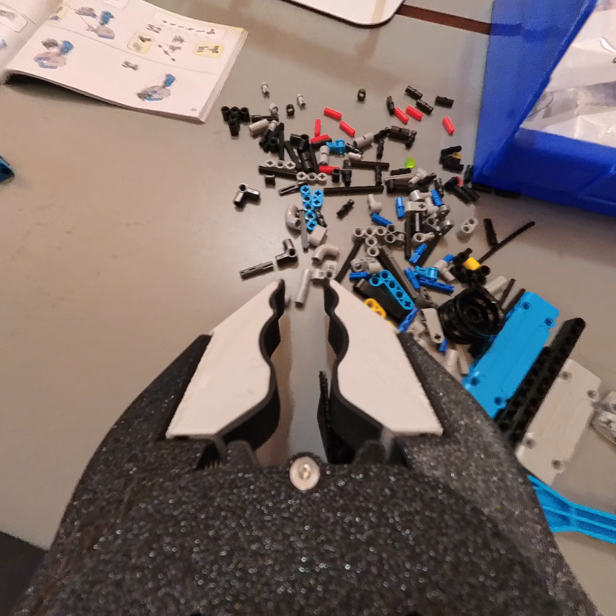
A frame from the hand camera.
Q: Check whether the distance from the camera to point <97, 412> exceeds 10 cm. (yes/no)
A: yes
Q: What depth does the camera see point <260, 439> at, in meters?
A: roughly 0.074 m
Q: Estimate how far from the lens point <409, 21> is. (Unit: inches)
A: roughly 10.6 in
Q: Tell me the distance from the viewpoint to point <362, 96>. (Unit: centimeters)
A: roughly 22.8 cm
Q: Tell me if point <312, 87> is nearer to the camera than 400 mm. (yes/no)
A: yes
